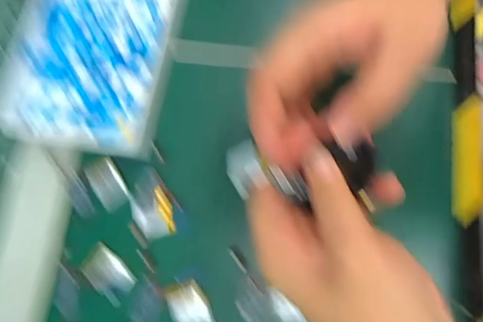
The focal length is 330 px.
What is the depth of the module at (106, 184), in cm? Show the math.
Edges: (93, 160), (120, 206)
True span ≈ 3.9 cm
Span in pixels = √((120 - 93)² + (206 - 160)²) = 53 px
Depth = focal length × true span / span in pixels = 330 × 3.9 / 53 = 24.3 cm
